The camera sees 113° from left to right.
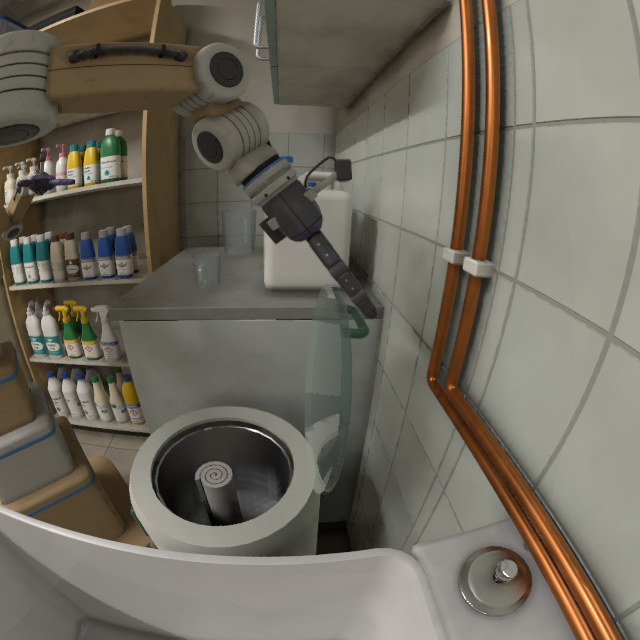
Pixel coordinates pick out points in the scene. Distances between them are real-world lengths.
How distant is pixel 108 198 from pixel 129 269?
0.477m

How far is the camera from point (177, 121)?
3.612 ft

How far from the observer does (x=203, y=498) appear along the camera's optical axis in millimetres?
529

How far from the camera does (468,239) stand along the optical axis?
1.141ft

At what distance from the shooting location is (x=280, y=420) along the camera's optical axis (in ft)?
2.051

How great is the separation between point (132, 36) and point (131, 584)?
177.4 centimetres

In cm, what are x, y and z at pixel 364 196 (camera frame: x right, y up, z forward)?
(11.8, 32.9, 81.7)

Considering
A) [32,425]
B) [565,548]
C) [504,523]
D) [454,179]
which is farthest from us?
[32,425]

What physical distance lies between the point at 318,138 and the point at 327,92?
42.1 cm

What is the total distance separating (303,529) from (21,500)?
28.66 inches

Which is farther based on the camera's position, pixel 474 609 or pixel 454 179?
pixel 454 179

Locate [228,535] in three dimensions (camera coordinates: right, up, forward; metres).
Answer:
(-0.130, -0.306, 0.378)

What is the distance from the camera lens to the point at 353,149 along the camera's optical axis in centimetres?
92.0

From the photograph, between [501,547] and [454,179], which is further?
[454,179]

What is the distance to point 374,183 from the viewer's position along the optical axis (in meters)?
0.721

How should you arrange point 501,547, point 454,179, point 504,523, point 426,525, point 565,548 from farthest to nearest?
point 426,525 → point 454,179 → point 504,523 → point 501,547 → point 565,548

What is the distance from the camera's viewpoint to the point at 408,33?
1.285 feet

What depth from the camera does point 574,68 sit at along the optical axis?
5.58 inches

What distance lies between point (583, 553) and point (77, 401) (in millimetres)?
1801

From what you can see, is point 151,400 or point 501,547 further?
point 151,400

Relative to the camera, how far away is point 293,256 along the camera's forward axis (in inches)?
26.97

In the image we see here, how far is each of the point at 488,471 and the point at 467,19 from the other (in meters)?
0.498

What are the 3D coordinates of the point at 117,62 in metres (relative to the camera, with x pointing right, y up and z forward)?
(-0.172, 0.219, 0.175)
